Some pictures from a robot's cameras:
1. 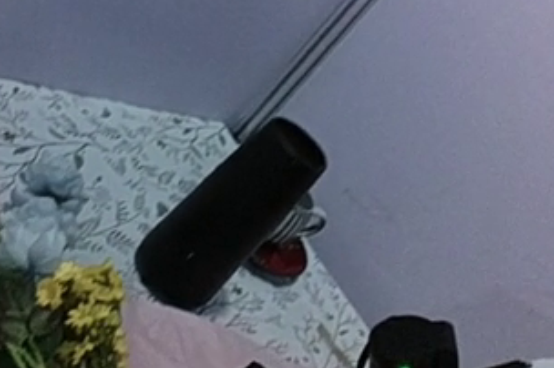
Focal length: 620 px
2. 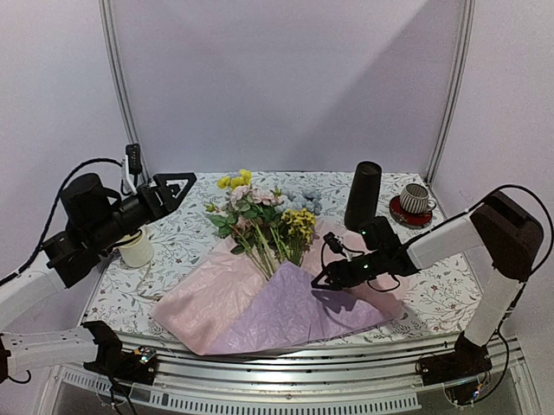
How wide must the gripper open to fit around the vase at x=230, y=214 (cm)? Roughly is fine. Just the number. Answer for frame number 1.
8
